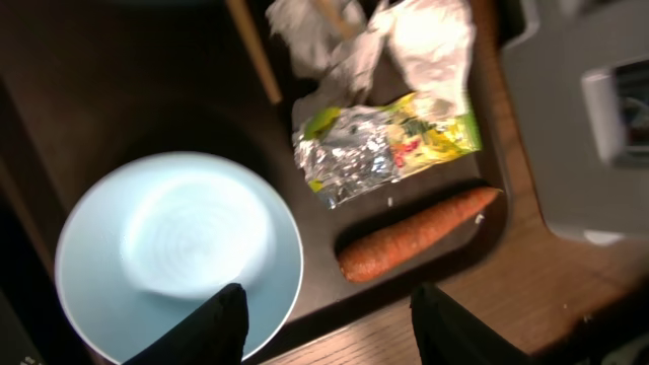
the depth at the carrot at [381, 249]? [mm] Roughly 214 millimeters.
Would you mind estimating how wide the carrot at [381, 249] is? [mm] 22 millimeters wide.
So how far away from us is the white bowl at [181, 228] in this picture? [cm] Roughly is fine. That's 21 centimeters.
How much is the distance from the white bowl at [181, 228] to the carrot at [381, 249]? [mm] Estimated: 129 millimeters.
